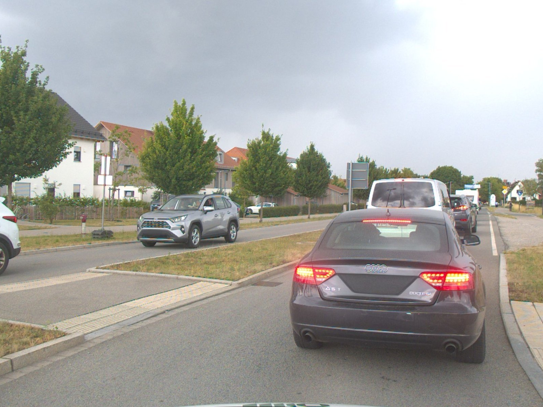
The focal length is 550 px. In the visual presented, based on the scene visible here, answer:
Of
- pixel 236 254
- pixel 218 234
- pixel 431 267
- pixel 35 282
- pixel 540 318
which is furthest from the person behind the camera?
pixel 218 234

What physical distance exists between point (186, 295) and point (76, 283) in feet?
7.49

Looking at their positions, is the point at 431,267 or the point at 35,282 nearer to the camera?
the point at 431,267

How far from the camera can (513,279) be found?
9662 millimetres

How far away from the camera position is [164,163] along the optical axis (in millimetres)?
29860

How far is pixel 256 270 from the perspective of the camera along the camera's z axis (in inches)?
439

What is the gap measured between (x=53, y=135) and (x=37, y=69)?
2488 mm

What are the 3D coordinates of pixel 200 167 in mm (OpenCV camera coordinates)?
(-3930, -1898, 30253)

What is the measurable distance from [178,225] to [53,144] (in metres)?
6.68

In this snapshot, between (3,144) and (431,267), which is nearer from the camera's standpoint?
(431,267)

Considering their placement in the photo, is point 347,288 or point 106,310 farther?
point 106,310

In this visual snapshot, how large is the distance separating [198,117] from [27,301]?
24.3m

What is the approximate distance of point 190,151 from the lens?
97.8 feet

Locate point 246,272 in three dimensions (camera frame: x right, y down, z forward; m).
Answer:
(-0.50, 1.30, 10.88)

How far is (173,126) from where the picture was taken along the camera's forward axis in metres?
30.0

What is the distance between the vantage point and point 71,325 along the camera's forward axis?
6.50m

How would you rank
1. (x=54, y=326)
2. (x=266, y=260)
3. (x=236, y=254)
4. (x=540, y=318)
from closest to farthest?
(x=54, y=326)
(x=540, y=318)
(x=266, y=260)
(x=236, y=254)

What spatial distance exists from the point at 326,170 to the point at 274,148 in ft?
41.1

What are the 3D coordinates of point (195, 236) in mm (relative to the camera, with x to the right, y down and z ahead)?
(-2360, 1000, 17103)

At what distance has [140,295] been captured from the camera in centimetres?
851

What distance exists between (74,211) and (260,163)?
13.7 metres

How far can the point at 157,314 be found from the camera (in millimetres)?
7224

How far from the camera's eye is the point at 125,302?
7.95 metres
